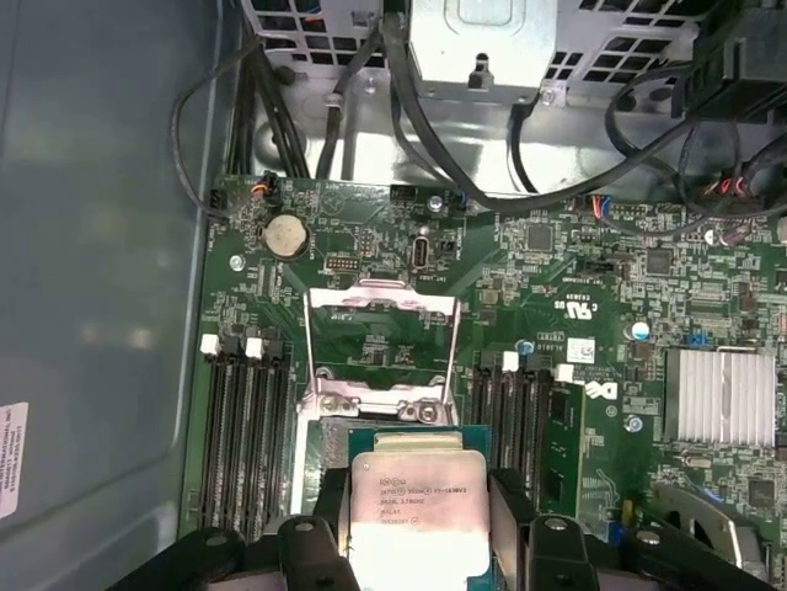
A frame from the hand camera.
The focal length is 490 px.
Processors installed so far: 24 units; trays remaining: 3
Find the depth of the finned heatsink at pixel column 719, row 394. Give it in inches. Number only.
8.7
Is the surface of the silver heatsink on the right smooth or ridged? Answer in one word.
Ridged
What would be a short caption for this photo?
Gripper holding a processor over a motherboard
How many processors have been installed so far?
24 units have been installed so far.
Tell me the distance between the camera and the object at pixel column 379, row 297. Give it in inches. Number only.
9.2
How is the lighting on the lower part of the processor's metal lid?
Very bright and washed out
